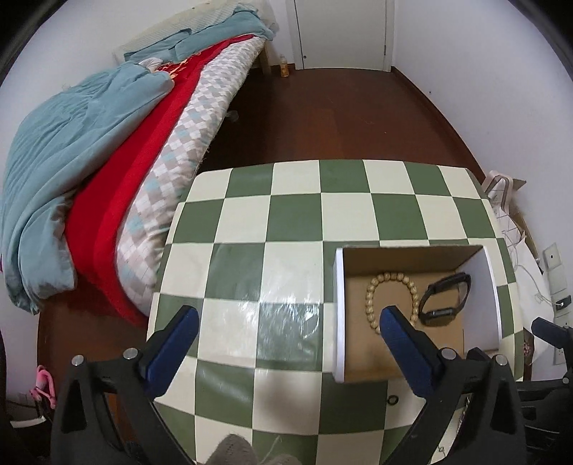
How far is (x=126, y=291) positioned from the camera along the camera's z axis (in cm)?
30.5

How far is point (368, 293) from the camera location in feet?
0.779

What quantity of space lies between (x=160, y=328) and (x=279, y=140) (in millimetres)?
1068

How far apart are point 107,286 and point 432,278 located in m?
0.518

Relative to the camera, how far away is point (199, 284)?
0.278m

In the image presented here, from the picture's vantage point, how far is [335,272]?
0.211 m

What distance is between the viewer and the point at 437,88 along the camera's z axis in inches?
36.97

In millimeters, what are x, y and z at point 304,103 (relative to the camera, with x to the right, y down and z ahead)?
(112, -936, 1261)

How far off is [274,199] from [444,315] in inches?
10.88

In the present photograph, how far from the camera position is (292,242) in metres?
0.290

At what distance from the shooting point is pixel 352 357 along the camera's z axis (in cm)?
21.4

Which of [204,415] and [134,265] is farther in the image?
[134,265]

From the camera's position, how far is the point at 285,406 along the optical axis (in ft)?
0.644

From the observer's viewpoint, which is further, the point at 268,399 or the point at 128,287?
the point at 128,287

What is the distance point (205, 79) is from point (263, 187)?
0.636 m

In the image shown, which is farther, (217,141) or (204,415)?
(217,141)

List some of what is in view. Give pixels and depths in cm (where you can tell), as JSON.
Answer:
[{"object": "wooden bead bracelet", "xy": [372, 286]}, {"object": "open cardboard box", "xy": [338, 304], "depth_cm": 17.6}, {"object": "green-and-white checked table", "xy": [251, 215], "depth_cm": 31.8}, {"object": "black watch", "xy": [444, 297], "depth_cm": 22.4}]

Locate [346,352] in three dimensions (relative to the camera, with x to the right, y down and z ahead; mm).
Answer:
(64, 122, 217)
